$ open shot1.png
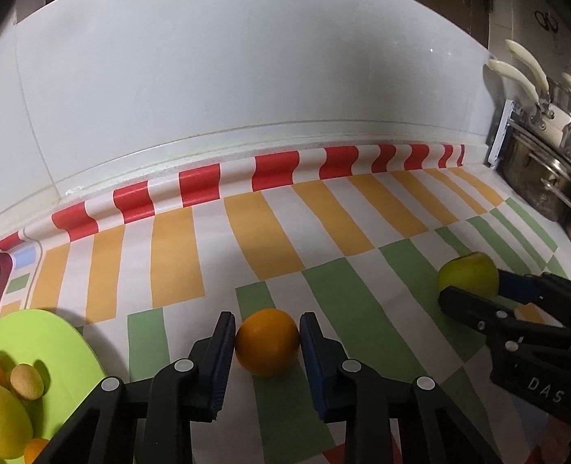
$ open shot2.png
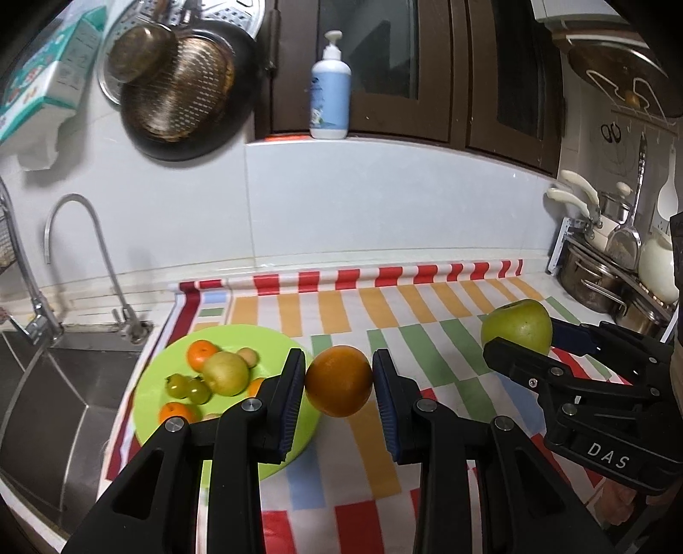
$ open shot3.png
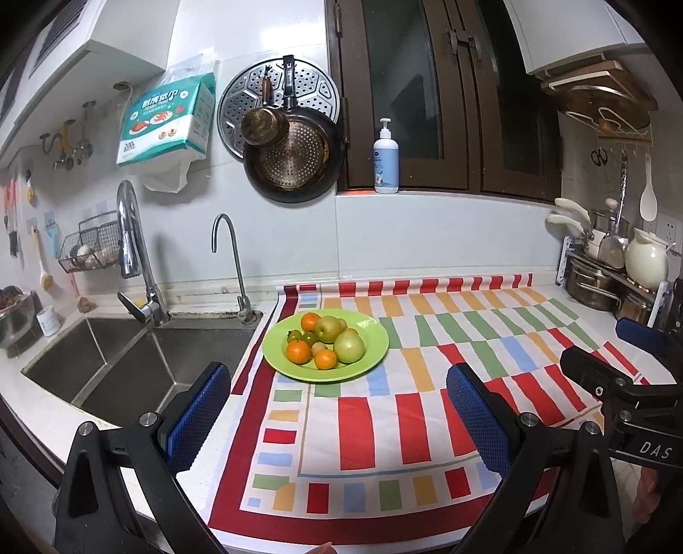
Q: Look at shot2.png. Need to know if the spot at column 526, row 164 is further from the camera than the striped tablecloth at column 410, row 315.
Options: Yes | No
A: Yes
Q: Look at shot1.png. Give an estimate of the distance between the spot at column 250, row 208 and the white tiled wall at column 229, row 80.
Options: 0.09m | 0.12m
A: 0.12m
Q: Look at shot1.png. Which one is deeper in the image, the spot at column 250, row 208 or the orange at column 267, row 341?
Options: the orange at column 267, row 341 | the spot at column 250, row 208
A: the spot at column 250, row 208
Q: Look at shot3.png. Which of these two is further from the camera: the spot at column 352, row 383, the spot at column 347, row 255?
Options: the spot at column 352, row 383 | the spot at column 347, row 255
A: the spot at column 347, row 255
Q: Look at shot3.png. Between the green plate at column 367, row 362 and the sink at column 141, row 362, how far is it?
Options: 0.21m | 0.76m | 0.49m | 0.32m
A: 0.49m
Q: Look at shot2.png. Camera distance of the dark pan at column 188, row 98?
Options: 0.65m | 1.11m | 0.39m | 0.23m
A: 0.23m
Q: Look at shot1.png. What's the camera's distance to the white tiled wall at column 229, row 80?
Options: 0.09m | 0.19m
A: 0.19m
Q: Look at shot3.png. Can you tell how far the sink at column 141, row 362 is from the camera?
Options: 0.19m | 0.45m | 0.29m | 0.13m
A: 0.45m
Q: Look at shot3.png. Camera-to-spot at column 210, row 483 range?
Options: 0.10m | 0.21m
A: 0.21m
